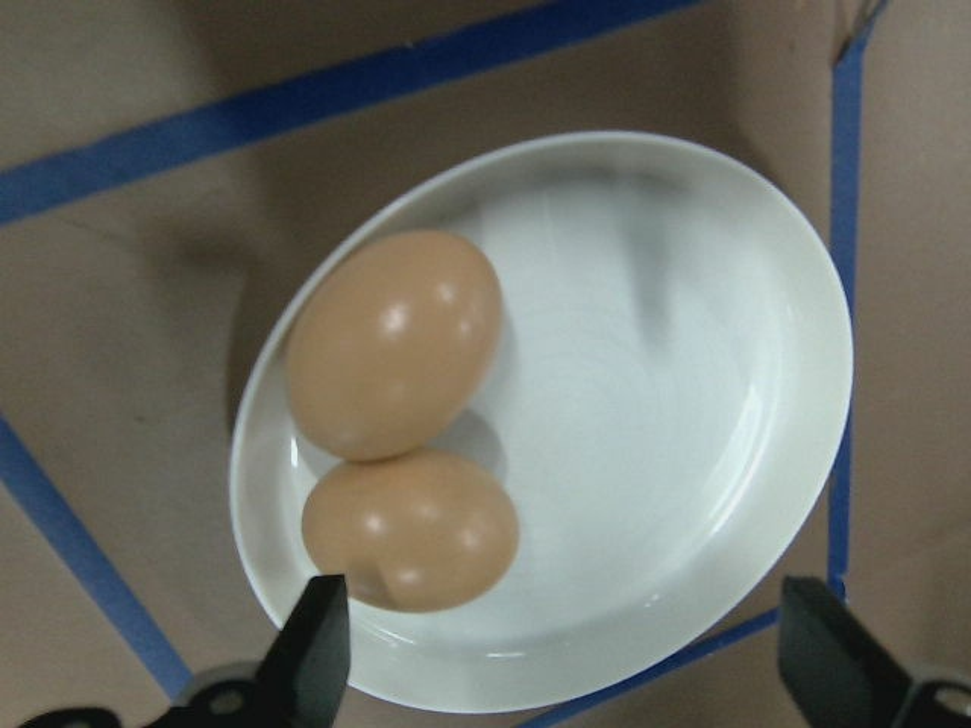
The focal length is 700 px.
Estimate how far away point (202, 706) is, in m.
0.097
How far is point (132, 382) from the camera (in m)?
0.170
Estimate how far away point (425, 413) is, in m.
0.157
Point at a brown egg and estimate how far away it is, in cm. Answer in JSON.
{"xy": [419, 527], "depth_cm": 16.4}
